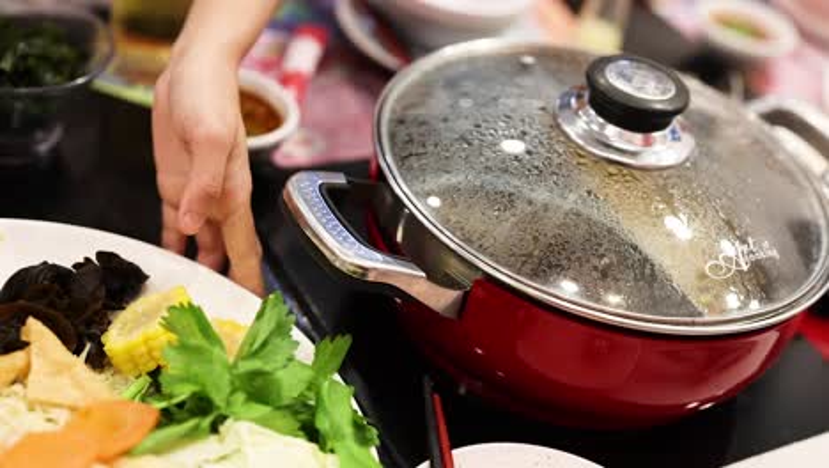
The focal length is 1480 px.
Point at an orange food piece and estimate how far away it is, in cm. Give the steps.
Pixel: (114, 426)
Edge pixels: (64, 429), (156, 421)
Size in pixels = √((156 − 64)² + (429 − 421)²) = 92 px
Actual size ≈ 4.8 cm
Depth = focal length × actual size / size in pixels = 1480 × 4.8 / 92 = 77.2 cm
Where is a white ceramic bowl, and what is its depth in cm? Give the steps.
Pixel: (277, 103)
Edge pixels: (261, 73), (275, 148)
Size in pixels = √((275 − 261)² + (148 − 73)²) = 76 px
Actual size ≈ 5.7 cm
Depth = focal length × actual size / size in pixels = 1480 × 5.7 / 76 = 111.0 cm
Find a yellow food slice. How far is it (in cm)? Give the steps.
Pixel: (59, 371)
Edge pixels: (22, 330), (89, 403)
Size in pixels = √((89 − 22)² + (403 − 330)²) = 99 px
Actual size ≈ 5.5 cm
Depth = focal length × actual size / size in pixels = 1480 × 5.5 / 99 = 82.2 cm
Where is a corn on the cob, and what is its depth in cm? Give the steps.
Pixel: (142, 332)
Edge pixels: (116, 367), (178, 286)
Size in pixels = √((178 − 116)² + (367 − 286)²) = 102 px
Actual size ≈ 5.9 cm
Depth = focal length × actual size / size in pixels = 1480 × 5.9 / 102 = 85.6 cm
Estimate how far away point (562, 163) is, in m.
0.938
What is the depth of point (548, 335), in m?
0.868
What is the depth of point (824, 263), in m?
0.942
